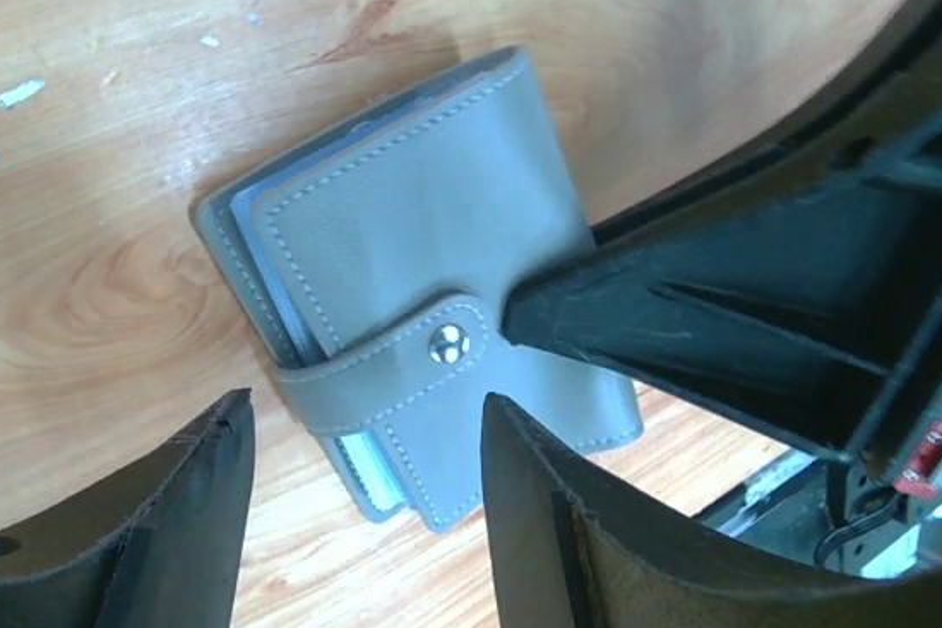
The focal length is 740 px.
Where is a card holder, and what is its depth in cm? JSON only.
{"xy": [377, 236], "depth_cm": 15.6}
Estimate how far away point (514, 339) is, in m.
0.177
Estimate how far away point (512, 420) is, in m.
0.126
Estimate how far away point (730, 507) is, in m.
0.288
